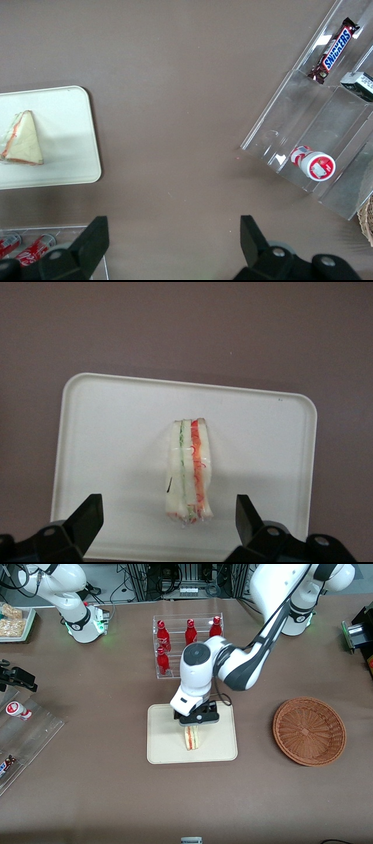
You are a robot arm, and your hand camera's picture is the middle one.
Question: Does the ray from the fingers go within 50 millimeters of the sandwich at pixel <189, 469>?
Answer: yes

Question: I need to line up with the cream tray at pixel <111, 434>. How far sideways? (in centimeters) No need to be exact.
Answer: left: 10 centimeters

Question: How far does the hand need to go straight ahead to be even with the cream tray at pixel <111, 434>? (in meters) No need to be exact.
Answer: about 0.18 meters

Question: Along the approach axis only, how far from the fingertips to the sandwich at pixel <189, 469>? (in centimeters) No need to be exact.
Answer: about 10 centimeters

